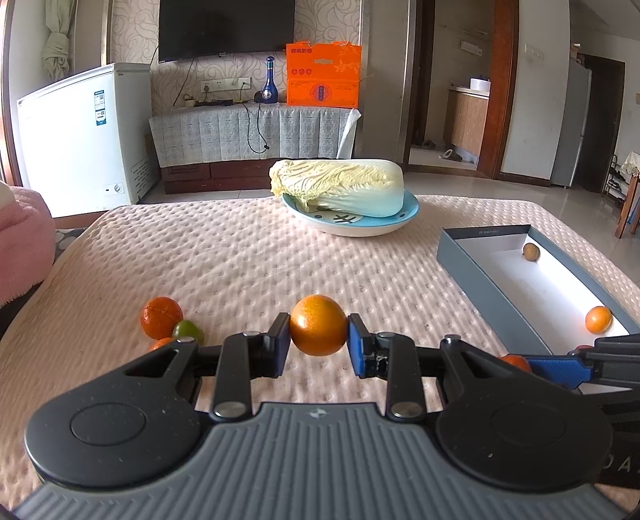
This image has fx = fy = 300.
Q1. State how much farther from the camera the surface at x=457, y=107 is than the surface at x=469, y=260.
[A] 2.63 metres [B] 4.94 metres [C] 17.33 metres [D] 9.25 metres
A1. [A]

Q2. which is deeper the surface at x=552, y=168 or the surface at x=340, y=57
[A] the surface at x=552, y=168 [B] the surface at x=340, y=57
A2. [A]

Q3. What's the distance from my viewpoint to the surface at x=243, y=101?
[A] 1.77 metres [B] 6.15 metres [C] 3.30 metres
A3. [A]

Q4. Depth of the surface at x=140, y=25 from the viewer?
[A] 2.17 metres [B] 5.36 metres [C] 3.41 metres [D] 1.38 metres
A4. [D]

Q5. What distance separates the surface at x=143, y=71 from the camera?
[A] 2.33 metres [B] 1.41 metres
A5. [B]

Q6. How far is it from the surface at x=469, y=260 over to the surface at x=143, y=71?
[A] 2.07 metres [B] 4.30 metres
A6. [A]

